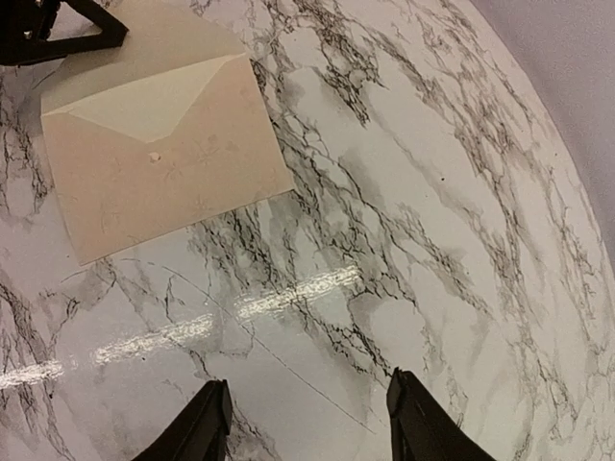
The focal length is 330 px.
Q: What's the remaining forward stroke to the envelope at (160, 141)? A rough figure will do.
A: I'd say 17 cm.
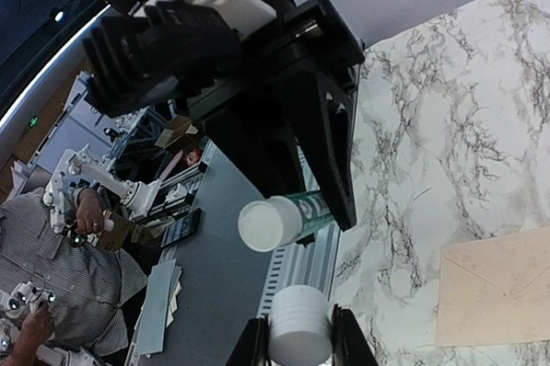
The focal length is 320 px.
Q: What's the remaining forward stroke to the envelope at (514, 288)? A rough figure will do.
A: I'd say 10 cm.
